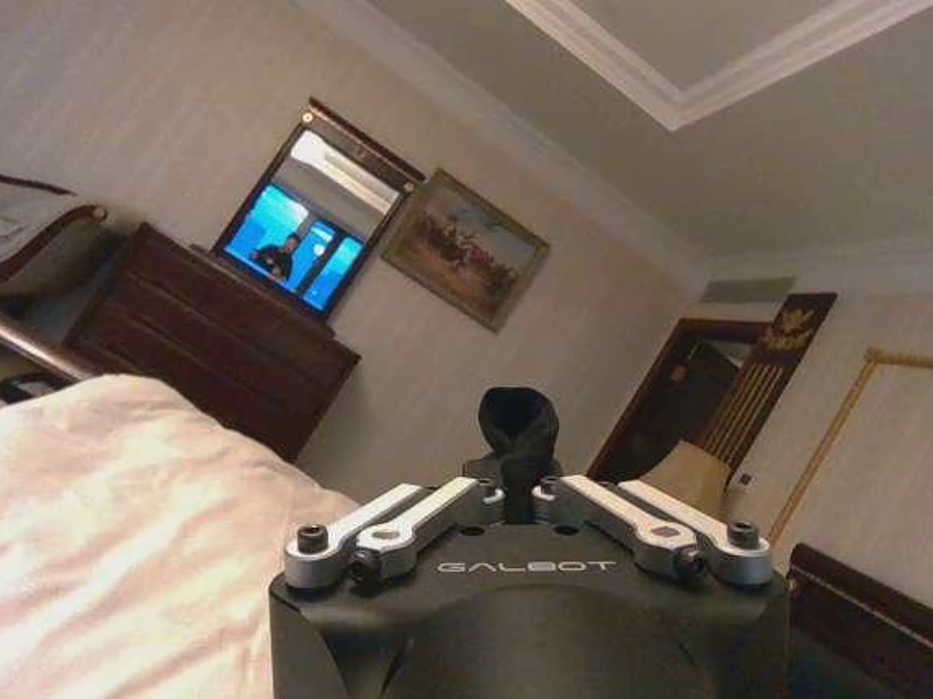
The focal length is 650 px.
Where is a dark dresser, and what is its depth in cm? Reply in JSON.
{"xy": [177, 317], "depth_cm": 286.4}
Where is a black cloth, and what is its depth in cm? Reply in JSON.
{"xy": [267, 257], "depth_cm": 336.3}
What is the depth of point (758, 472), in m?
2.65
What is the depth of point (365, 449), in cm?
355.1
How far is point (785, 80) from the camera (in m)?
2.23
